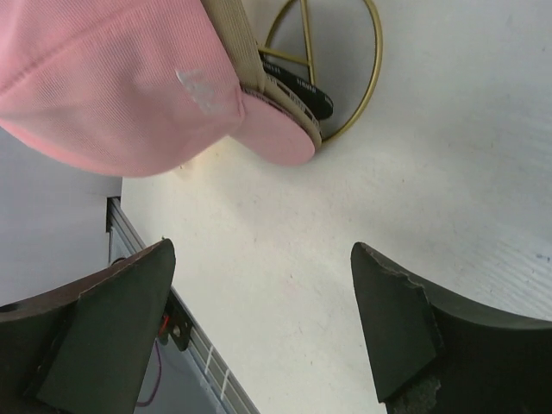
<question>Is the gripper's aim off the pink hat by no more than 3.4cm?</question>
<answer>No</answer>
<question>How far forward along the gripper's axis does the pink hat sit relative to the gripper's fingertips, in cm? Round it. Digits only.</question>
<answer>5</answer>
